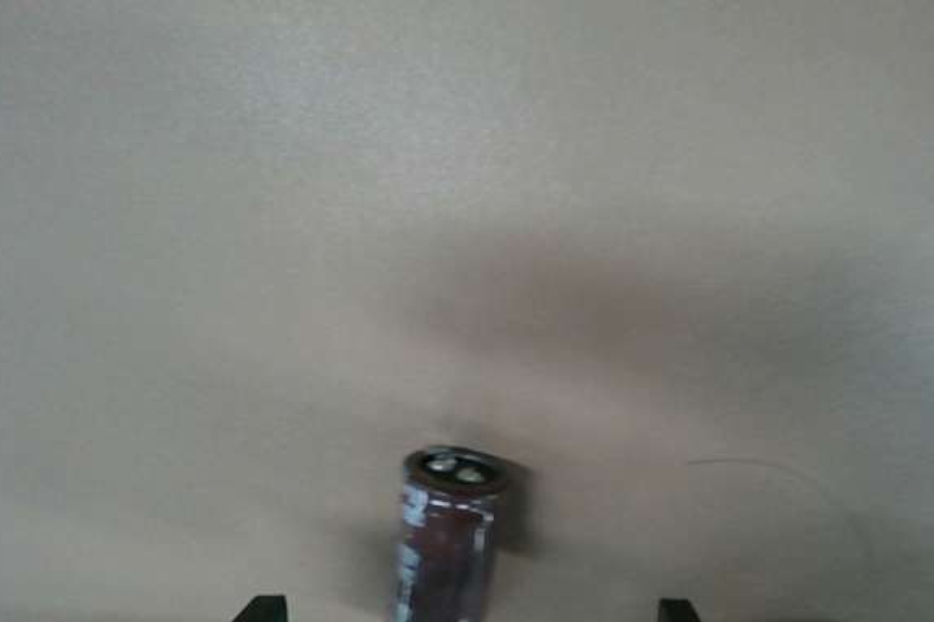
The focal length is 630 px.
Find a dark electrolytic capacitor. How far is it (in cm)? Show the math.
Position in the image: (454, 486)
Edges: (397, 563), (490, 575)
Size in pixels = √((490 - 397)² + (575 - 563)²) = 94 px
Physical size ≈ 2.5 cm
Distance = focal length × physical size / size in pixels = 630 × 2.5 / 94 = 16.8 cm
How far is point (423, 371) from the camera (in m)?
0.177
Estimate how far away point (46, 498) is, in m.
0.199
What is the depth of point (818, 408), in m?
0.169
